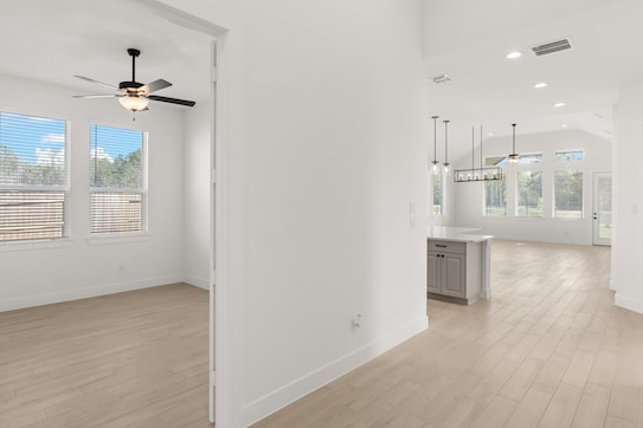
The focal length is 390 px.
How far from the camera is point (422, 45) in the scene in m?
4.11

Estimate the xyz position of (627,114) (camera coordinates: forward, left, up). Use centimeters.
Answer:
(509, -383, 126)

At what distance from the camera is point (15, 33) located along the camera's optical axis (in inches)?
137

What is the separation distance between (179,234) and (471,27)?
5.27m

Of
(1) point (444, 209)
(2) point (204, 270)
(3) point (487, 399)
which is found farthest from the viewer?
(1) point (444, 209)

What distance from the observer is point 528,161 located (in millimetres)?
13175

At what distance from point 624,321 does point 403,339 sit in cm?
276

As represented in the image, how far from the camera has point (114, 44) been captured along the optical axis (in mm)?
3759

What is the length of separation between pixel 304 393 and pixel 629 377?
2522 millimetres

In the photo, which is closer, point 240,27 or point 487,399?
point 240,27

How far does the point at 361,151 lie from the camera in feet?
10.8

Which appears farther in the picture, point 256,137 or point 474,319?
point 474,319

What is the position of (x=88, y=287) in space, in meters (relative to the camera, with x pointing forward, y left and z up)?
(5.50, 3.37, -1.07)

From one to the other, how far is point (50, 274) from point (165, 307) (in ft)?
5.53

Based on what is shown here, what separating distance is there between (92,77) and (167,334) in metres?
3.37

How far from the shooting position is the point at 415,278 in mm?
4071

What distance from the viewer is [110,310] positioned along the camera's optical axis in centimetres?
488

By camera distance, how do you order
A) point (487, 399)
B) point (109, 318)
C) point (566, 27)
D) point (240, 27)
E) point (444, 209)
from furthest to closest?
point (444, 209) → point (109, 318) → point (566, 27) → point (487, 399) → point (240, 27)

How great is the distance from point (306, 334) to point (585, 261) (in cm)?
851

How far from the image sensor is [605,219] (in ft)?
39.1

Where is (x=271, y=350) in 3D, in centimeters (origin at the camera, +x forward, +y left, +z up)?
(257, 33, -89)

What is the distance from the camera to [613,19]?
338cm

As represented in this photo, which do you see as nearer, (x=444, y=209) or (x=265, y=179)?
(x=265, y=179)
